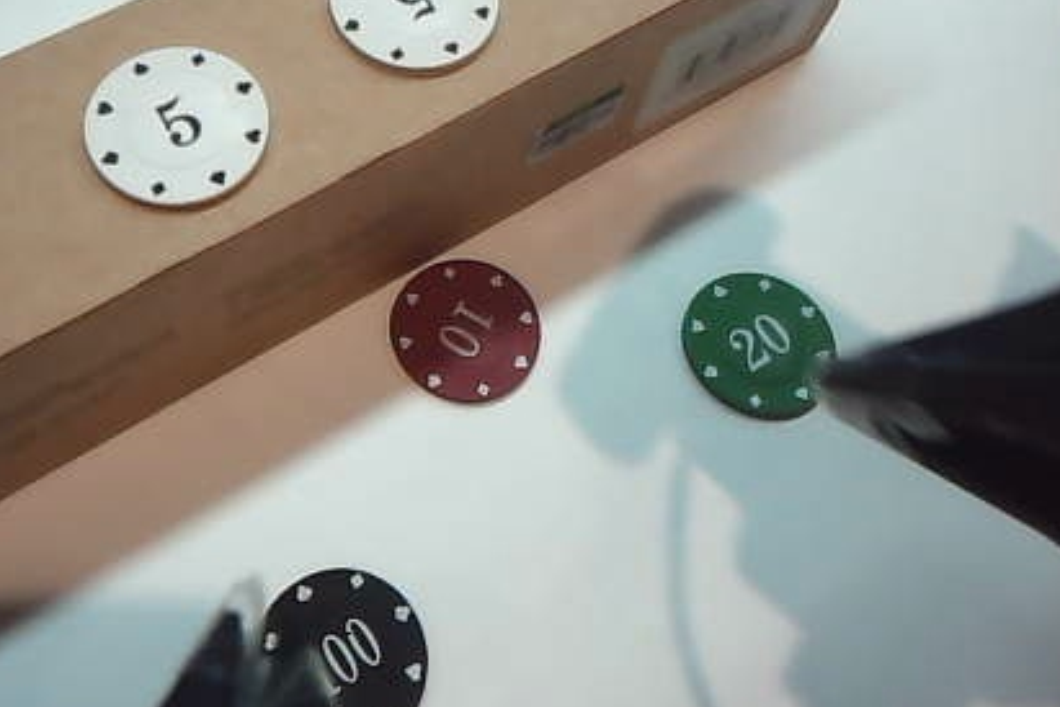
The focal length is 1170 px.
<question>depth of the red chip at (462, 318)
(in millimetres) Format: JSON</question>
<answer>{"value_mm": 300}</answer>
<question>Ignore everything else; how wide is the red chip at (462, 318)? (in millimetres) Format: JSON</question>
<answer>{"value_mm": 39}</answer>
